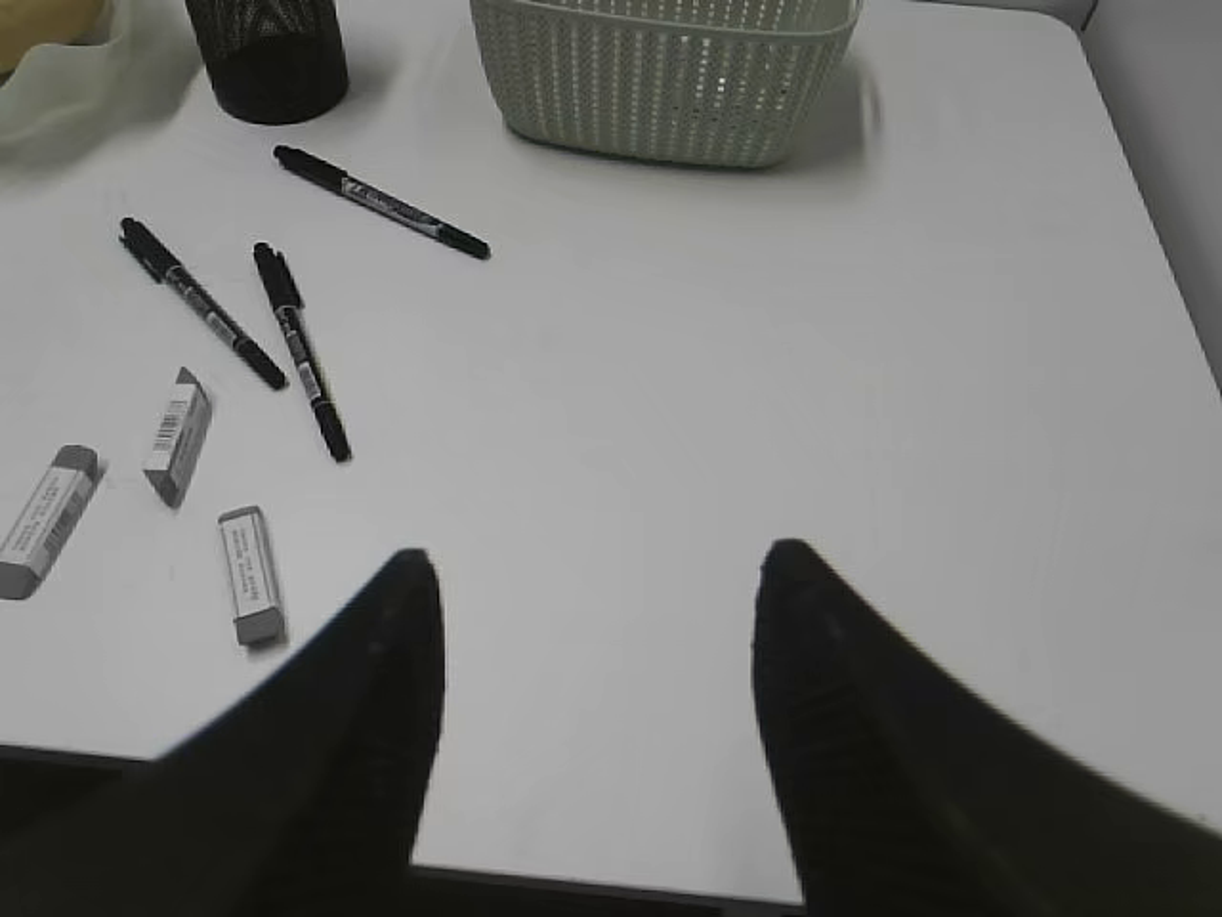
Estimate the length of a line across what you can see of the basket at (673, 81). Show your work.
Actual span ≈ 17.5 cm
Opposite edges: (489, 84), (823, 84)
Span in the image = 823 − 489 = 334 px
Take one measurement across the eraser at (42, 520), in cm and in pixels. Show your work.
Actual span ≈ 1.8 cm
Opposite edges: (25, 510), (67, 536)
Span in the image = √((67 − 25)² + (536 − 510)²) = 49 px
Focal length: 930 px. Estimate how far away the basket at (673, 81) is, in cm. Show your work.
Depth = focal length × actual span / span in the image = 930 × 17.5 / 334 = 48.7 cm
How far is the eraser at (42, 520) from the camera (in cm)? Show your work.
Depth = focal length × actual span / span in the image = 930 × 1.8 / 49 = 34.2 cm
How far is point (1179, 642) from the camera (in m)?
0.364
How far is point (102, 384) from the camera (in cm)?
41.6
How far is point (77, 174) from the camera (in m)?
0.496
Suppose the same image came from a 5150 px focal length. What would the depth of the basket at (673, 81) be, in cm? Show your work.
Depth = focal length × actual span / span in the image = 5150 × 17.5 / 334 = 269.8 cm
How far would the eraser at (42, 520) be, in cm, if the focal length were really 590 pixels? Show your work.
Depth = focal length × actual span / span in the image = 590 × 1.8 / 49 = 21.7 cm
